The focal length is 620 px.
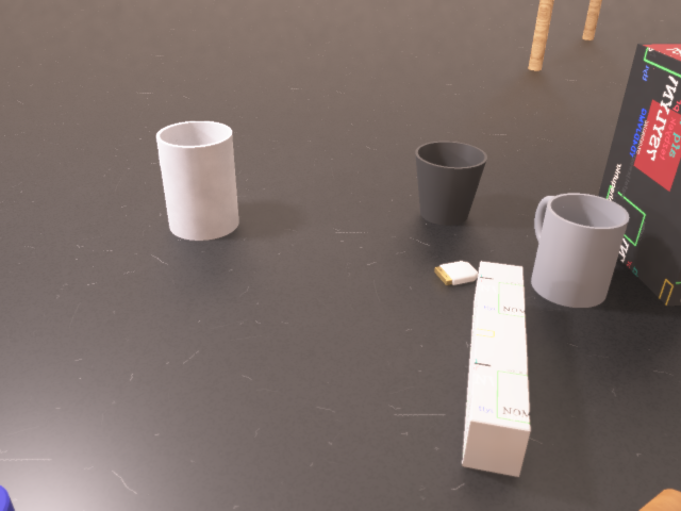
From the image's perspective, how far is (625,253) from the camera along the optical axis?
66.0cm

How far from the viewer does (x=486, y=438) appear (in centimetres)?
41.1

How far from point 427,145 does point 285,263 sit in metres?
0.231

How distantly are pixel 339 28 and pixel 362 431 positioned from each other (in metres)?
1.426

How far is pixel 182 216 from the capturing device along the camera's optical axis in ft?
2.225

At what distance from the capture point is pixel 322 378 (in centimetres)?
50.4

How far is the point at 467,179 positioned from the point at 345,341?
258 millimetres

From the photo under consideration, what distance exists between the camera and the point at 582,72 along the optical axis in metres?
1.323

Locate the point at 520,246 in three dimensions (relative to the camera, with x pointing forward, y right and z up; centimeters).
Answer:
(69.1, 20.2, 1.0)

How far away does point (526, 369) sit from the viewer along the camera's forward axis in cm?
44.9

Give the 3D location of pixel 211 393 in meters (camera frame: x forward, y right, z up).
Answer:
(0.488, -0.102, -0.109)

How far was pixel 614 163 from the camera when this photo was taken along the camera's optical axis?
67.0 centimetres

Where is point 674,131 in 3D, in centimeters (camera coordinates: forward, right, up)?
(57.2, 30.9, 11.5)

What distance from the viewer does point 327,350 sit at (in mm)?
534

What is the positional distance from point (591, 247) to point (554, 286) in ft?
0.179

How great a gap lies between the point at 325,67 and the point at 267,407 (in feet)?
3.266

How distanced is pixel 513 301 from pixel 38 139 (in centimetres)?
76.7

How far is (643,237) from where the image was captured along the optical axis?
62.8 cm
